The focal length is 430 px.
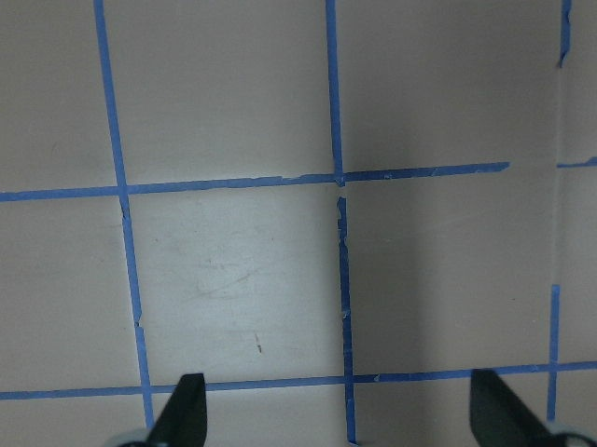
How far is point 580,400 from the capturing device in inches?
20.26

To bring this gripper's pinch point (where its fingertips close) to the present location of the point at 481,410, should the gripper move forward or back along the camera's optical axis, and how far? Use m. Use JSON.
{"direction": "back", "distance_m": 0.024}

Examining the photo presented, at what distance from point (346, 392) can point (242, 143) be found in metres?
0.314

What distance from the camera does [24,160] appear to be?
18.57 inches

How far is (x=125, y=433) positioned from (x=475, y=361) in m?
0.427

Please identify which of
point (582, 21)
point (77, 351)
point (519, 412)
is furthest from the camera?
point (77, 351)

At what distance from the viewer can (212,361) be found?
508mm

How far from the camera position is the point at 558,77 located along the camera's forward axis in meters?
0.456

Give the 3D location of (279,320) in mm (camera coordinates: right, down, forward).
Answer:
(-25, 111, 500)

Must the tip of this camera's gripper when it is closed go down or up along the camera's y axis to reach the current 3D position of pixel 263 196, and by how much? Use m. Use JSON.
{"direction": "up", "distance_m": 0.089}

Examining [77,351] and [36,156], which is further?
[77,351]

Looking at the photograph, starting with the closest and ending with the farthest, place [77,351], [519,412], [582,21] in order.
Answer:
1. [519,412]
2. [582,21]
3. [77,351]

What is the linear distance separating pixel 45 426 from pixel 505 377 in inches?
21.84

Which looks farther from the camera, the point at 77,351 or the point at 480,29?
the point at 77,351

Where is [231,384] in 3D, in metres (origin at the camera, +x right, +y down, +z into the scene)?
(-0.082, 0.189, 0.512)

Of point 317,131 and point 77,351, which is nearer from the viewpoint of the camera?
point 317,131

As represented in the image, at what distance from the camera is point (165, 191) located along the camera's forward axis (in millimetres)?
477

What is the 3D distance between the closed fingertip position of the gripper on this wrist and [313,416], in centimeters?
39.8

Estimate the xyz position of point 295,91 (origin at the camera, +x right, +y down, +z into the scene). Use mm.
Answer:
(-6, -142, 459)

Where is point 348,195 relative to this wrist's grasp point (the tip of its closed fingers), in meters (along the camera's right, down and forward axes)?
(0.040, -0.091, 0.316)

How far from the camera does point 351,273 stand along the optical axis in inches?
19.31

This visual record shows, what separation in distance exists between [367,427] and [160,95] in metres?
0.450

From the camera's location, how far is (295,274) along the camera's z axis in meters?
0.491

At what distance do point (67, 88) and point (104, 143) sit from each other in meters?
0.067

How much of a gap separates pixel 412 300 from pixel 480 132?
0.654 feet

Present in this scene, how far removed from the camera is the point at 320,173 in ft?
1.552

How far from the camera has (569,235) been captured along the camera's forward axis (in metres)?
0.483
